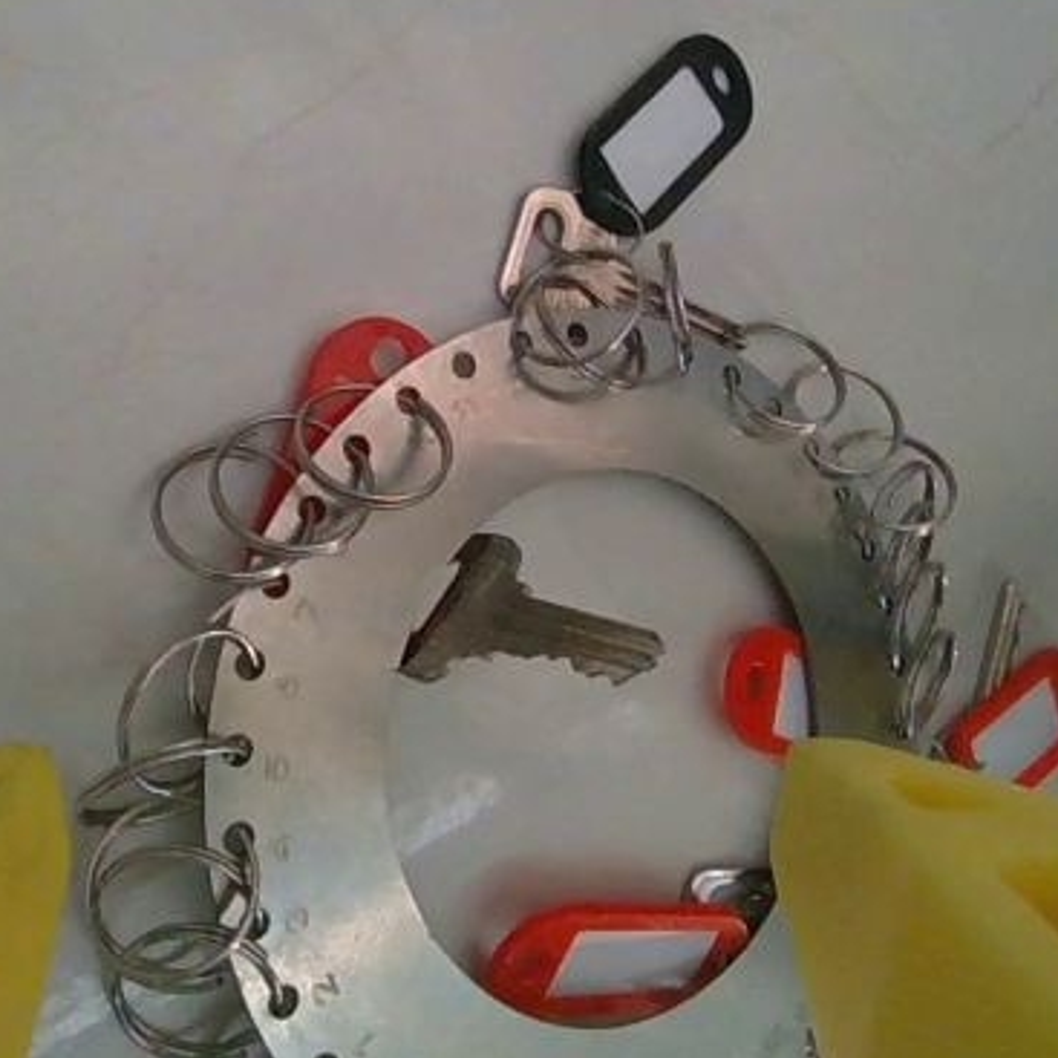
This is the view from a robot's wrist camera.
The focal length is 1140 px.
[request] Viewed from the camera, which direction does the oval black key tag near x=678, y=119 move if it trades places with the silver metal key near x=488, y=615: right or left?
[reply] left
[request] If the oval black key tag near x=678, y=119 stays put and the silver metal key near x=488, y=615 is nudged so they touch, which way is the silver metal key near x=488, y=615 nudged, left or right, as the camera sees it?
[reply] right
